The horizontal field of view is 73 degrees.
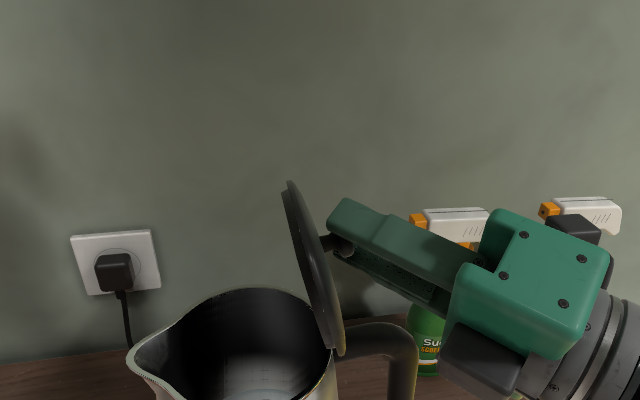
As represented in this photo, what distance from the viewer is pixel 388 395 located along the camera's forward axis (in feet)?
1.210

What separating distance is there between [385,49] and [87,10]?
27.7cm

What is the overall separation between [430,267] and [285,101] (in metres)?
0.278

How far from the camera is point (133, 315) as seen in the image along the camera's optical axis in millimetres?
551

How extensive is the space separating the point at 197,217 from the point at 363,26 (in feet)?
0.901

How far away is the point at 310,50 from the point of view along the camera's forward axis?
1.409 ft

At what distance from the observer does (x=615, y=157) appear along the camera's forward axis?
0.576 m

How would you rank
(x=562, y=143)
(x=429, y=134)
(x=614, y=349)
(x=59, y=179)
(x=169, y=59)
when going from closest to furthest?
(x=614, y=349) < (x=169, y=59) < (x=59, y=179) < (x=429, y=134) < (x=562, y=143)

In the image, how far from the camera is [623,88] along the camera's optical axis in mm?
524

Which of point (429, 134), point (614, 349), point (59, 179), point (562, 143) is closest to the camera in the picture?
point (614, 349)

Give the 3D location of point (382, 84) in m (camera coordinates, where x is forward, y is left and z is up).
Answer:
(0.462, -0.067, 0.123)

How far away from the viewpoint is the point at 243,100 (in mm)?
441

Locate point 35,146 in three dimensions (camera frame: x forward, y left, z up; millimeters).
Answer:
(424, 278, 52)

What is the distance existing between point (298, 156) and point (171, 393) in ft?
0.928

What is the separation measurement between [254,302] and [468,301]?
0.696ft

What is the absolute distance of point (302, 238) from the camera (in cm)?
23.6

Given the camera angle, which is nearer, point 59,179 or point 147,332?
point 59,179

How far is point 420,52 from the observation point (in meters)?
0.452

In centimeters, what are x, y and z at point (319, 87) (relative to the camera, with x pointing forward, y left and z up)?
(45.0, 0.1, 11.7)

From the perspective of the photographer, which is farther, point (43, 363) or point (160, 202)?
point (43, 363)

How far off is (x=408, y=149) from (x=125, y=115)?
1.007 ft

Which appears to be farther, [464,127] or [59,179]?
[464,127]

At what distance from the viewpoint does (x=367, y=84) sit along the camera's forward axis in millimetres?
458
